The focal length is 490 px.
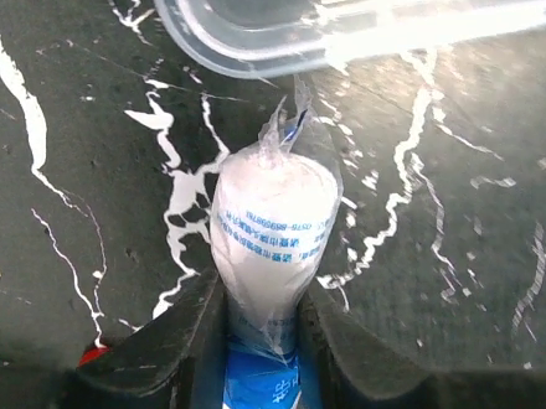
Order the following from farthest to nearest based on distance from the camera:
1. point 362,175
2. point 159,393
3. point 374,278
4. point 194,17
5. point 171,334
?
point 374,278 > point 362,175 > point 194,17 > point 171,334 > point 159,393

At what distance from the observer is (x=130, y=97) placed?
0.14m

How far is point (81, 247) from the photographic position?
0.17m

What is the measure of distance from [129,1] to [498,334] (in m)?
0.18

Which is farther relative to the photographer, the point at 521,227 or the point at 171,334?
the point at 521,227

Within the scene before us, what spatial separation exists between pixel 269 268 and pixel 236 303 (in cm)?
1.6

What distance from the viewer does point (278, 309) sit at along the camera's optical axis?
0.12 metres

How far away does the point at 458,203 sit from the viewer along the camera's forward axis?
16.3 centimetres

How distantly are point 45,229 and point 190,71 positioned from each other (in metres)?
0.08

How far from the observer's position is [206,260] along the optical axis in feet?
0.57

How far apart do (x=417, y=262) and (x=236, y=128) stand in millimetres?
81

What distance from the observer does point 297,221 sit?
110mm

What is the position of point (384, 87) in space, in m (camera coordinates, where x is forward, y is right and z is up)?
(0.143, 0.032, 0.034)

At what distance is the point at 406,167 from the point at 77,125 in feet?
0.34

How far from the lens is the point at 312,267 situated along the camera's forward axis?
0.384ft

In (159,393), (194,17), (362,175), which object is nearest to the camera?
(159,393)

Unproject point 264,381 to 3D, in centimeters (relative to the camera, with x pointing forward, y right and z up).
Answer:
(13.0, -0.2, -4.8)

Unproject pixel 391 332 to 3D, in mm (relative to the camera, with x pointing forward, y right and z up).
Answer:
(192, 47, -51)

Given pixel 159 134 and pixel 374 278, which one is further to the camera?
pixel 374 278

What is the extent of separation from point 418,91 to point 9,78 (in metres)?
0.12

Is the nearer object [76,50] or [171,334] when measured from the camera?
[171,334]

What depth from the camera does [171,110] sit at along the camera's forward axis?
5.71 inches

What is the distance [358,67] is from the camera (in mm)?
140
